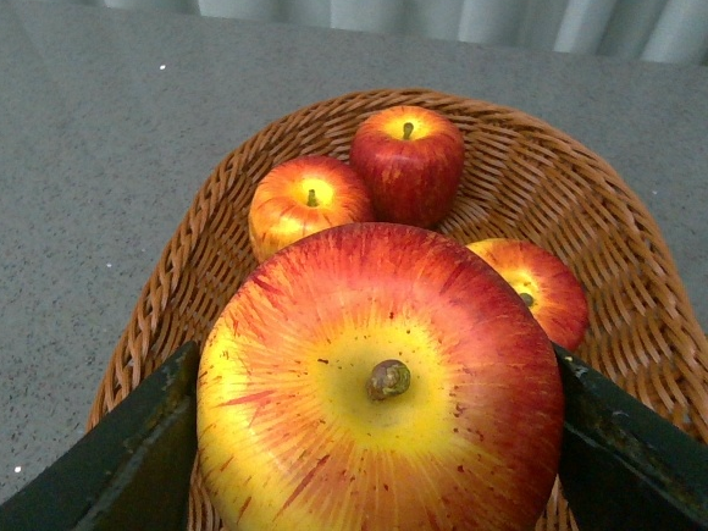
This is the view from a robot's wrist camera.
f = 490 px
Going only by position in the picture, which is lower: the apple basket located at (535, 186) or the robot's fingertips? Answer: The robot's fingertips are lower in the picture.
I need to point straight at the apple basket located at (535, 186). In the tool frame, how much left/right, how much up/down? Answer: The alignment correction needed for the apple basket located at (535, 186) in the gripper's frame is 126 mm to the right and 48 mm down.
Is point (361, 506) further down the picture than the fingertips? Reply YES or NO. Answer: YES.
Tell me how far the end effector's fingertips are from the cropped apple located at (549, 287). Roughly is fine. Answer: Estimated at 145 mm.
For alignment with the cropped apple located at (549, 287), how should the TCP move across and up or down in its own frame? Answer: You'd move 93 mm to the right and 53 mm down.
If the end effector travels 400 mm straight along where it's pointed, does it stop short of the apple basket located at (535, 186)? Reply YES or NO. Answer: NO
